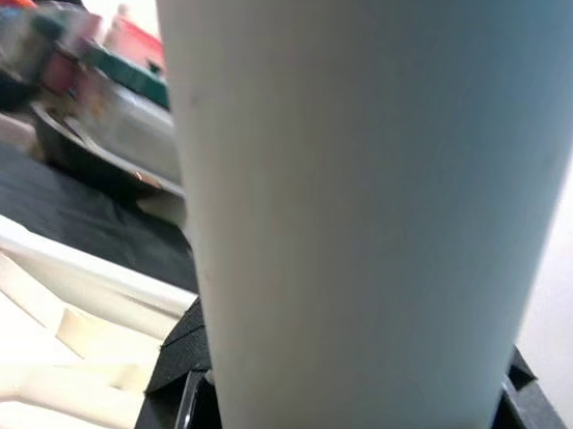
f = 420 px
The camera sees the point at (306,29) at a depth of 1.5 inches.
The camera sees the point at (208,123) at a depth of 1.8 inches.
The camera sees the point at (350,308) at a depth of 1.9 inches.
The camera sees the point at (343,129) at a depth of 1.6 inches.
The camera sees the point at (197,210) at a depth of 2.1 inches.
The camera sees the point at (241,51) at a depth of 1.6 inches.
